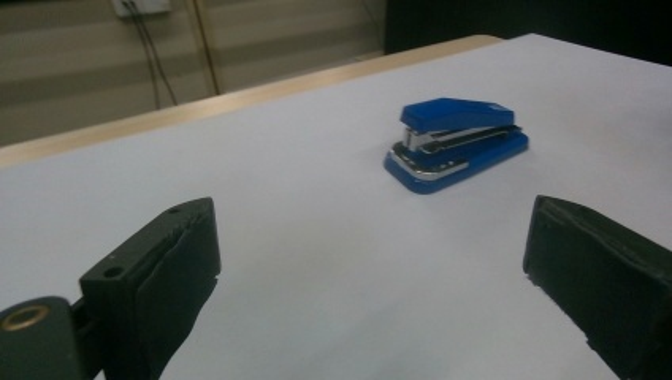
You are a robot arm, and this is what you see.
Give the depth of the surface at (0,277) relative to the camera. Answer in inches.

8.6

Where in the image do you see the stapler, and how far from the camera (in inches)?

(455,143), 11.1 inches

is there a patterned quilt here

no

